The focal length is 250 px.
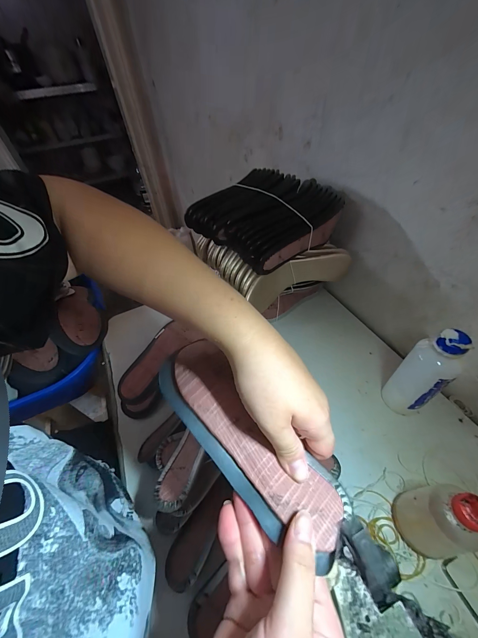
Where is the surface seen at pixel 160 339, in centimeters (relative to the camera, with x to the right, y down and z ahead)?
(-16.0, 4.1, 50.4)

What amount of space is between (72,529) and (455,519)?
0.34m

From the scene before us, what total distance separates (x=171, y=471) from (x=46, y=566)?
161mm

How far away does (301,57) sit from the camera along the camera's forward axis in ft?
1.31

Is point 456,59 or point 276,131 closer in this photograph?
point 456,59

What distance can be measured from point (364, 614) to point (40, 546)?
0.21 meters

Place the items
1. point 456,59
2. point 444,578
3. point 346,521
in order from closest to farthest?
point 346,521 → point 456,59 → point 444,578

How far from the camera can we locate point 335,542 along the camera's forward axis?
0.565 ft

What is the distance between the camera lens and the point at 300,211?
389 millimetres

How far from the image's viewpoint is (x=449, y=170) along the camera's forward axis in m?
0.30

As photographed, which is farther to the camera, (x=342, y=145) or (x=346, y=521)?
(x=342, y=145)

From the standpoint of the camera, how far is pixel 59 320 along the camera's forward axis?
52.7 cm

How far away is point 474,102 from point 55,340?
0.74m

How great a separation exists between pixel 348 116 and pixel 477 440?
0.53 metres

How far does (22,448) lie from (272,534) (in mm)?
209

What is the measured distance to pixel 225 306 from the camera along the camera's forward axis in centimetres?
19.5

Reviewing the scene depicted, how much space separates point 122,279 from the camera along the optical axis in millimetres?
219

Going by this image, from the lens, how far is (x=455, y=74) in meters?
0.26

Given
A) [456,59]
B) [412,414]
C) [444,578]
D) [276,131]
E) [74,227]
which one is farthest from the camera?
[276,131]

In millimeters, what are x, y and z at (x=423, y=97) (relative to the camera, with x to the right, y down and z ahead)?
(219, -264, 294)

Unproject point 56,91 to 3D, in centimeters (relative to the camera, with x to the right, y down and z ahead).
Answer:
(-126.6, -157.4, 170.8)

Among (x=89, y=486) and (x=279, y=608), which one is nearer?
(x=279, y=608)

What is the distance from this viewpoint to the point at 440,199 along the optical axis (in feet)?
1.05
